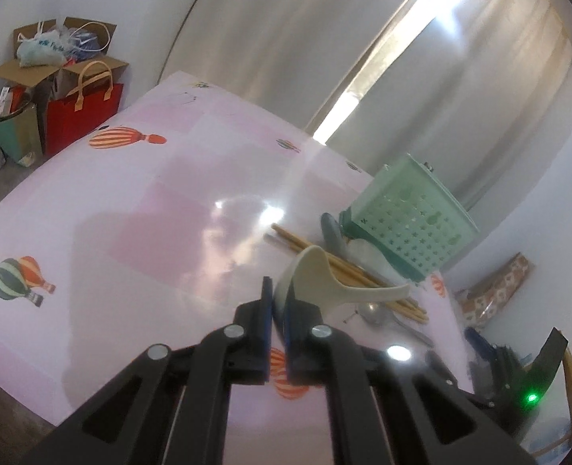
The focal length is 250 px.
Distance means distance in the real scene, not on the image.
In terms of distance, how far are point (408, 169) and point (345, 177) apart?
0.808ft

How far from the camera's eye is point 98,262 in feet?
0.45

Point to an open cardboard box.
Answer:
[58,64]

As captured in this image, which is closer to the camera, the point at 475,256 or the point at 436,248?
the point at 436,248

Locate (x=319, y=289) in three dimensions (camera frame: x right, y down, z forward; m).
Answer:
(0.022, 0.037, 0.154)

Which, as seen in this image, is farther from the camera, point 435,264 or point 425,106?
point 425,106

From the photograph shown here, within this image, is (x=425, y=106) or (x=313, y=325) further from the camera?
(x=425, y=106)

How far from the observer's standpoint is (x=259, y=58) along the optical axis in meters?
0.93

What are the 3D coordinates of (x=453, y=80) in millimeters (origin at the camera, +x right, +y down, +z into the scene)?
(876, -766, 856)

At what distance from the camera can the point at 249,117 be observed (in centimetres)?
43.4

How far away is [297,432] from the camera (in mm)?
136

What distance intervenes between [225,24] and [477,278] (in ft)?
7.35

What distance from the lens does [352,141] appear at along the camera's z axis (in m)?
1.20

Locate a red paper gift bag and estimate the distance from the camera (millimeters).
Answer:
(82, 117), 577 millimeters

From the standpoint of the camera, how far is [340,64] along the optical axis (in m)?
0.89

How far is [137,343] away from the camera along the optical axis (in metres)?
0.12

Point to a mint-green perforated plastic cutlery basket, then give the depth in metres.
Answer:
[413,225], 0.305 metres

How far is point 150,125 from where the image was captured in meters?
0.26

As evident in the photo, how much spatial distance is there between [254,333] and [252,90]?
4.008 ft

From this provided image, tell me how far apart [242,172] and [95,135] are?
195 mm
